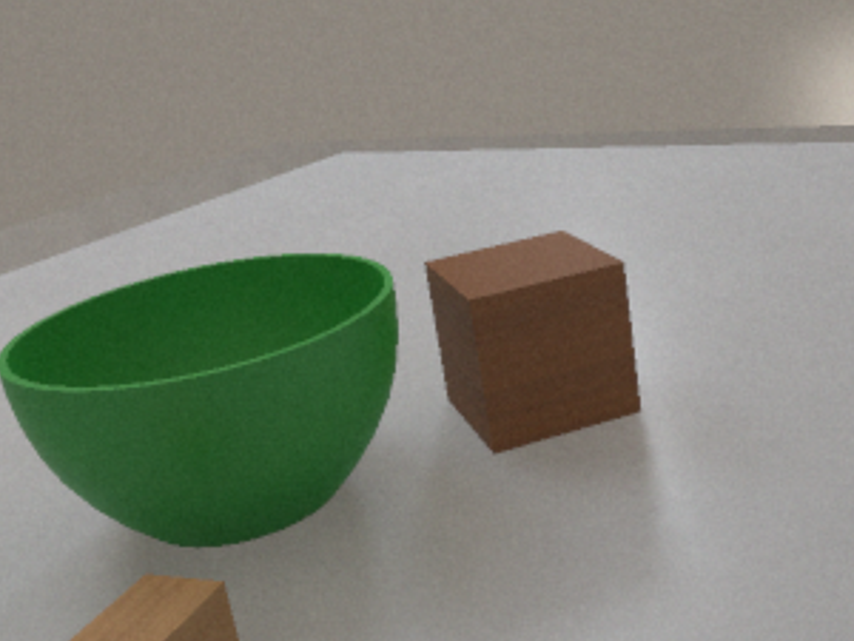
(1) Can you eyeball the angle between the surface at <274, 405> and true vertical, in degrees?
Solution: 7°
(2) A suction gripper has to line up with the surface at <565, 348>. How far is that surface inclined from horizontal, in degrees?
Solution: 90°
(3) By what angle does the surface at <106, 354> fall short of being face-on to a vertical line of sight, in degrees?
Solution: 79°
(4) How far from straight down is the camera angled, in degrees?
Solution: 71°
